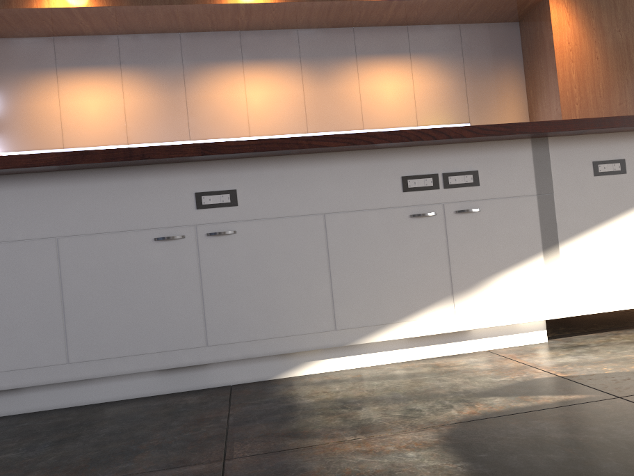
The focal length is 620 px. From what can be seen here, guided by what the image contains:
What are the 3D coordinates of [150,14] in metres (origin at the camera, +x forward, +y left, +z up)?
(4.76, 1.26, 1.69)

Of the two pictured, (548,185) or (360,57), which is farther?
(360,57)

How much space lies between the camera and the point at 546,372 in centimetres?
210

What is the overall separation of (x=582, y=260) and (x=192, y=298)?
169 cm

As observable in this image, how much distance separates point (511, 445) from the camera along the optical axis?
1.41 m

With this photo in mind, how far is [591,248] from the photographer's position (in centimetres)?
268

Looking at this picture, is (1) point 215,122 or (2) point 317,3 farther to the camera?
(1) point 215,122

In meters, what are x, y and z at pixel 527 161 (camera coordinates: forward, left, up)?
(2.66, -0.93, 0.34)

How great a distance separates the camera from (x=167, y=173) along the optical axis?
2.48 meters

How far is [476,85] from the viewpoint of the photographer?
5.45 m

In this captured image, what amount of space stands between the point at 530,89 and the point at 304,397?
4254 mm

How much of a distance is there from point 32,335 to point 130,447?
2.82 ft

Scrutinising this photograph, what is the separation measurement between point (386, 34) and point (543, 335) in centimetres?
349

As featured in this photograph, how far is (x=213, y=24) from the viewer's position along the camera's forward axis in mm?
5048

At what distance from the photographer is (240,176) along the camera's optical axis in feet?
8.25

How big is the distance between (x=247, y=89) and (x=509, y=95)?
2.34m

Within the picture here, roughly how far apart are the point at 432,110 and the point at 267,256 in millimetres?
3346

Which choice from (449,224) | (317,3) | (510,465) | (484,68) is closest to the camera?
(510,465)

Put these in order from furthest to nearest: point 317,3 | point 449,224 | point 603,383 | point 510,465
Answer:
point 317,3 → point 449,224 → point 603,383 → point 510,465

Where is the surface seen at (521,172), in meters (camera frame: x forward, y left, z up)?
(2.66, -0.90, 0.29)

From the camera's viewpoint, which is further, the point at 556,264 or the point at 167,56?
the point at 167,56

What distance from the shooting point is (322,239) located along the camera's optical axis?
8.34 feet

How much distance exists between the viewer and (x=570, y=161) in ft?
8.83
